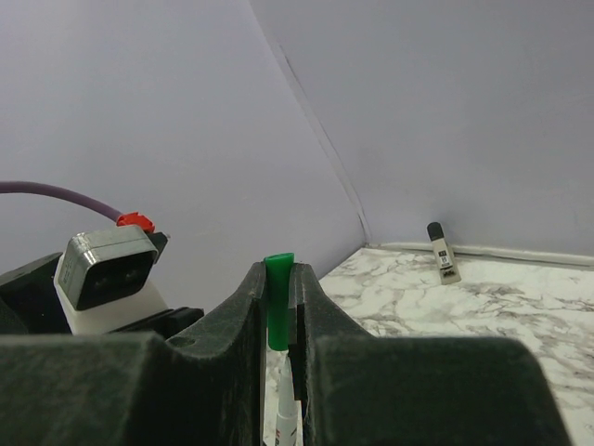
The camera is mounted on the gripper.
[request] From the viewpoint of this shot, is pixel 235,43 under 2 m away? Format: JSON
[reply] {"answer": true}
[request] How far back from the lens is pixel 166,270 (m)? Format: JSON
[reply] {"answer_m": 0.72}
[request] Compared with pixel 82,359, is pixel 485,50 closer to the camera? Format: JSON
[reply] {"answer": false}
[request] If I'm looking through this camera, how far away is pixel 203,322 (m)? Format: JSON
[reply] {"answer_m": 0.09}
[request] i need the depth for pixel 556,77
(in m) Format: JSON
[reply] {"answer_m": 0.46}
